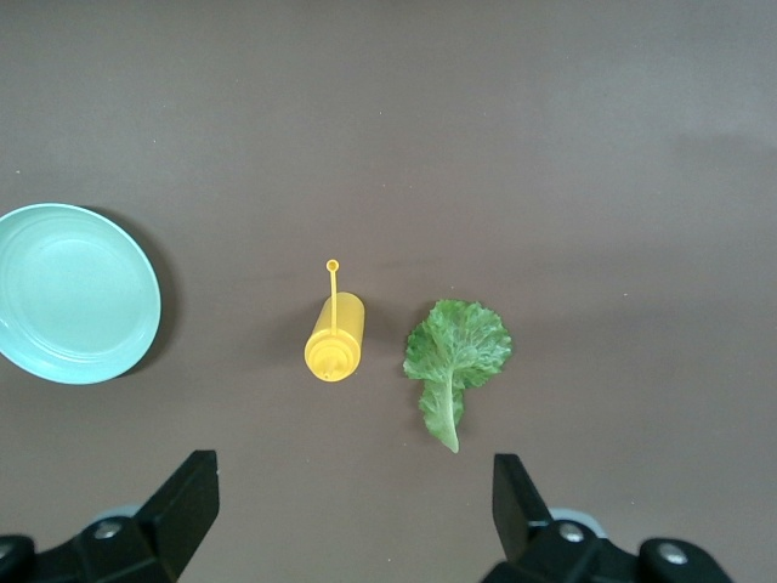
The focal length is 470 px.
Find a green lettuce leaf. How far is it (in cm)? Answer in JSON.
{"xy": [459, 346], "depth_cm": 53.1}
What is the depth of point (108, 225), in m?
0.49
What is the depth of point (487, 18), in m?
0.47
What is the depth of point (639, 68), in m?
0.48
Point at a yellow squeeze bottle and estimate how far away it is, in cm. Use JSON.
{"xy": [333, 349], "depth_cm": 38.6}
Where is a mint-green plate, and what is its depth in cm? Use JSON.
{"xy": [79, 288], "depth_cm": 51.6}
